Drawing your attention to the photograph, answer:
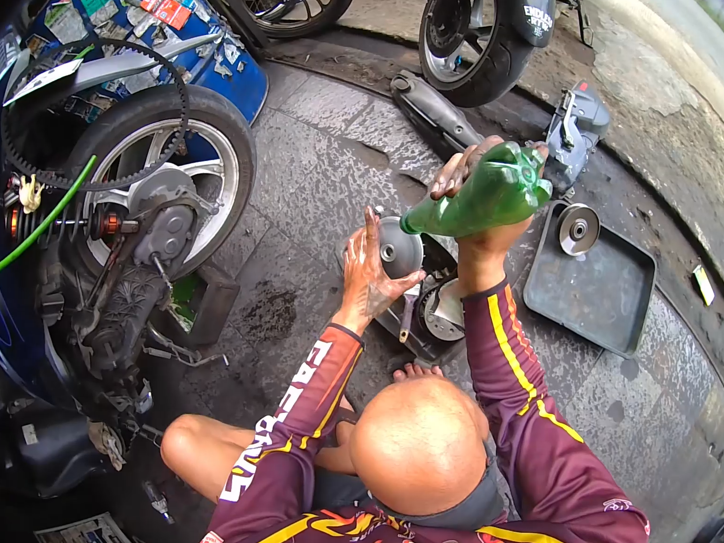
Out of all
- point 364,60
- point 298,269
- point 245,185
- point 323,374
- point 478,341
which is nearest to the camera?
point 478,341

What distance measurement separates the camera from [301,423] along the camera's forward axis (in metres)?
0.341

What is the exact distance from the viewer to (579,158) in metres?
0.505

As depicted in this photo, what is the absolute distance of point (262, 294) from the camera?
0.738 meters

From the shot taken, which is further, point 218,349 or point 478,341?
point 218,349

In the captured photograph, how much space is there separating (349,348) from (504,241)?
26.2cm

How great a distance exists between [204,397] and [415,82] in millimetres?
1100

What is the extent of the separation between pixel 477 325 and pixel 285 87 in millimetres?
985

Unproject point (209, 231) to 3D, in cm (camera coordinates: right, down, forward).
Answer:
(-37.9, -9.8, 63.9)

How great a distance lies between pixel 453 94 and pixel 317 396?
0.695 meters

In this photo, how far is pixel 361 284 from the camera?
16.26 inches

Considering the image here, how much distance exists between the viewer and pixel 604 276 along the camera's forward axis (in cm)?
51.2

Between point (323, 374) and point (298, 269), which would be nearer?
point (323, 374)

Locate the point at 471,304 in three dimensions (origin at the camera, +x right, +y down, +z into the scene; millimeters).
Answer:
(110, 33, 275)

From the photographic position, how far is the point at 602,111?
509 millimetres

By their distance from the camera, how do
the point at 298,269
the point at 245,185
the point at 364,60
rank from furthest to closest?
the point at 364,60, the point at 298,269, the point at 245,185

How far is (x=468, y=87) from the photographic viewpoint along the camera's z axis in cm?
52.3

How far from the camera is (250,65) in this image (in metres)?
0.751

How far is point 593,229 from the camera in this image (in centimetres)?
49.5

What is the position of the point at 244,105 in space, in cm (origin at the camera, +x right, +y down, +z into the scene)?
(-39.2, -53.8, 77.1)

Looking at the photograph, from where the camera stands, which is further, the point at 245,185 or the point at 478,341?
the point at 245,185

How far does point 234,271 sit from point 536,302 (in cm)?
78.9

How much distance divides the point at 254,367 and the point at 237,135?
580 mm
